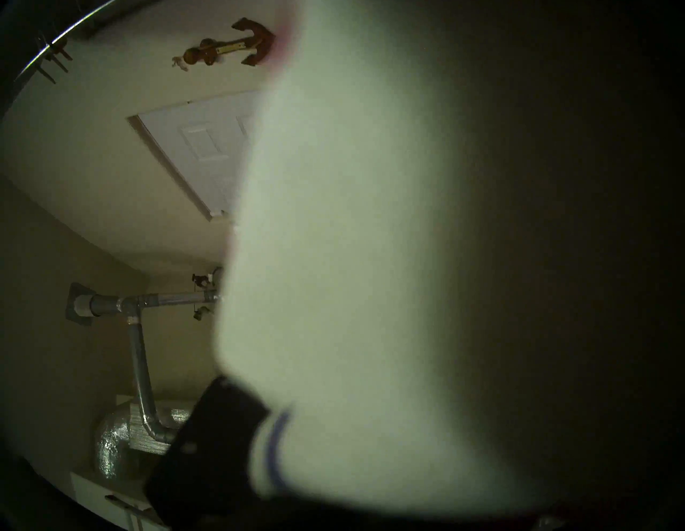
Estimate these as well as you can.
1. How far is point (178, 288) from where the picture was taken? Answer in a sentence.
Point (178, 288) sits about 7.8 ft away.
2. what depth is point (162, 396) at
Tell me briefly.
Estimated at 6.6 ft.
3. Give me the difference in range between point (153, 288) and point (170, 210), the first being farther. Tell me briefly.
2.7 ft.
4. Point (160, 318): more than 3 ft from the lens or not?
yes
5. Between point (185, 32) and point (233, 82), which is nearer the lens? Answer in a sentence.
Point (185, 32) is closest.
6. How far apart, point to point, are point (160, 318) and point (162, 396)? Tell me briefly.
roughly 2.4 ft
